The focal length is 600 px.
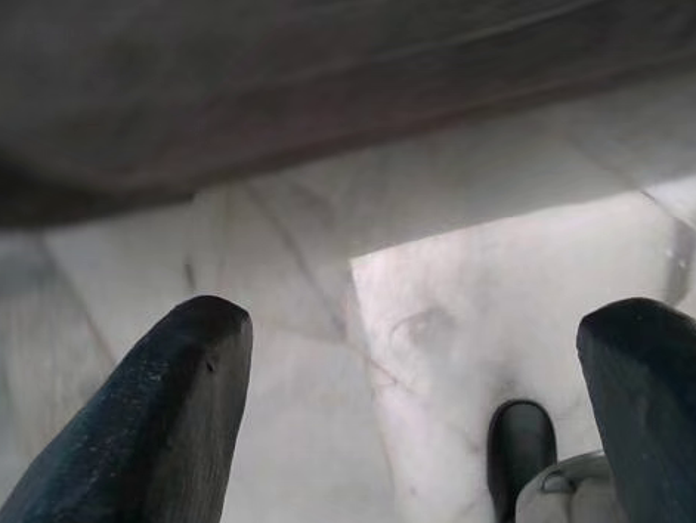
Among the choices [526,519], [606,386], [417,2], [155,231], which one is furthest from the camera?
[155,231]

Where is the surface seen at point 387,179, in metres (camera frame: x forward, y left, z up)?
(0.662, -0.044, 0.091)

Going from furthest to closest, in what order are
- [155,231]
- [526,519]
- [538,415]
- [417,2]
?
[155,231], [538,415], [526,519], [417,2]

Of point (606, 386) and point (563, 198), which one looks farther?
point (563, 198)

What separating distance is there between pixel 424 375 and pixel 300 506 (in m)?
0.20

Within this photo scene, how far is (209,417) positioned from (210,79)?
0.24m

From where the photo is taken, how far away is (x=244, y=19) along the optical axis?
0.882 feet

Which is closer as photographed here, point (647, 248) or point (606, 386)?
point (606, 386)

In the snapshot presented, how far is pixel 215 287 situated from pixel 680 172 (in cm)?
52.5

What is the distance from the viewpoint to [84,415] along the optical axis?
0.07 meters

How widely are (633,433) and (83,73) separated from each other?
275 millimetres

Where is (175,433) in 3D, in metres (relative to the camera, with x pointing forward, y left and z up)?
(0.065, 0.019, -0.019)

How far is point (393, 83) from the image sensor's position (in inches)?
12.47

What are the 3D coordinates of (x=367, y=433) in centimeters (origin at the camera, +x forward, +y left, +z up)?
(64.6, -2.1, -18.9)

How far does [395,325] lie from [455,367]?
7.9 cm

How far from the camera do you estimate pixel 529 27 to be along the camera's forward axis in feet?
0.99

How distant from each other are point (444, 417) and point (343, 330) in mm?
145

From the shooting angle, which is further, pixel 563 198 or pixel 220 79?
pixel 563 198

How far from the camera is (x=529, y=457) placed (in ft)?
1.89

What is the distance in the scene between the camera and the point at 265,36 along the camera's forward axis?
27.5cm

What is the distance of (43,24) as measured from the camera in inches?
10.45

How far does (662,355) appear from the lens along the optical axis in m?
0.08

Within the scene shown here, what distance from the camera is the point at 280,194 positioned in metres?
0.68
